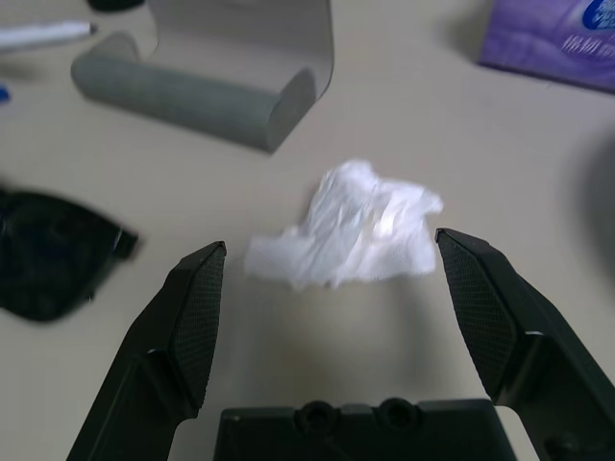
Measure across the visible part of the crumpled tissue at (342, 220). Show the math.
Physical size ≈ 5.7 cm
Endpoints: (340, 165), (346, 282)
Size in pixels = sqrt((346 - 340)^2 + (282 - 165)^2) = 117 px
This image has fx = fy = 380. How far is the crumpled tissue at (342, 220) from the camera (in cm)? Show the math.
Distance = focal length * physical size / size in pixels = 380 * 5.7 / 117 = 18.5 cm
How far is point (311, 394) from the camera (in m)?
0.148
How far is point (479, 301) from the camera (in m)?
0.094
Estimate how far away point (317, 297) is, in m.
0.174
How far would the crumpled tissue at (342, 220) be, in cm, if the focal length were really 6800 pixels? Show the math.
Distance = focal length * physical size / size in pixels = 6800 * 5.7 / 117 = 331.3 cm
